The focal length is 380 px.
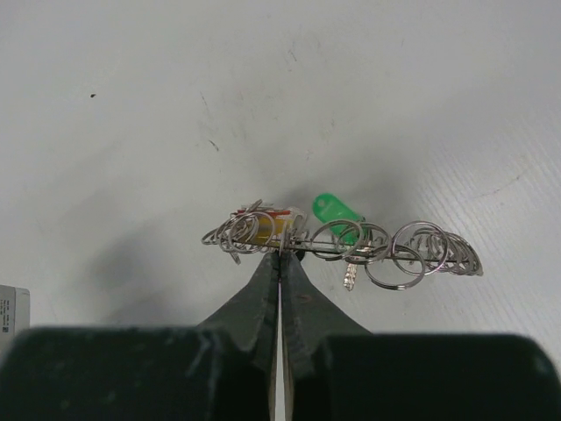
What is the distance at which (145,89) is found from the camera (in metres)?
0.351

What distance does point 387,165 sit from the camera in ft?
0.936

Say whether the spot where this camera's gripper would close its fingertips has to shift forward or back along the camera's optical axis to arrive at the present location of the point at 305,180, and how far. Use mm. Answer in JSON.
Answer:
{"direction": "forward", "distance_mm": 156}

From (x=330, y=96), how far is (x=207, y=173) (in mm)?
123

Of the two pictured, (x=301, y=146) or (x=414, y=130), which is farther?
(x=301, y=146)

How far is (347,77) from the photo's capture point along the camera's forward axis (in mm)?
293

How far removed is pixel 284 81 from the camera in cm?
30.9

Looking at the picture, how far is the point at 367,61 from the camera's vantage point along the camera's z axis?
288 millimetres

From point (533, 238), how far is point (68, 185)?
410mm

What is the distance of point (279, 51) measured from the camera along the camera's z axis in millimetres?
310

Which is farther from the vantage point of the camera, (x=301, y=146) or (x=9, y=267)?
(x=9, y=267)

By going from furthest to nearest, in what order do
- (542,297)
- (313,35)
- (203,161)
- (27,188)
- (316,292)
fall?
(27,188), (203,161), (313,35), (542,297), (316,292)

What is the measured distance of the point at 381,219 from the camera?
287 mm

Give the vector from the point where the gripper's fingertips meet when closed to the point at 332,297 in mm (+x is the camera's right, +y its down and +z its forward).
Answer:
(41, 50, 150)

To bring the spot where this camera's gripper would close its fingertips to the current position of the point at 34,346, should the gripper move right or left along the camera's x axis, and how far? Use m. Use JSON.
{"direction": "left", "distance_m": 0.021}

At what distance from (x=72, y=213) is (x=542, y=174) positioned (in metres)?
0.410

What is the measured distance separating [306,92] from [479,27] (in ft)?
0.426

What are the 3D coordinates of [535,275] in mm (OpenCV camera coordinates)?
(175, 45, 255)

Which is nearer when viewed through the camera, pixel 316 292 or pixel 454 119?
pixel 316 292

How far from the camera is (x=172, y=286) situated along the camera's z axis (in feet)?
1.135

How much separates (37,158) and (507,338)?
0.459 metres

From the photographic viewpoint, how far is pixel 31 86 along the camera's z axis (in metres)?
0.396

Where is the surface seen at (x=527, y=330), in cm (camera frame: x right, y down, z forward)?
(17.1, 8.3, 25.7)

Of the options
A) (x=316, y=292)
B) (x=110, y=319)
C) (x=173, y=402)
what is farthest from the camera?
(x=110, y=319)

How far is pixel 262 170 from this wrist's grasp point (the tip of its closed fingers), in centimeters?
17.6

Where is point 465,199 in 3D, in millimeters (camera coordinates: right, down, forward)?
(132, -8, 269)

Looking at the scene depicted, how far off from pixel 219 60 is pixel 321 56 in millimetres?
89
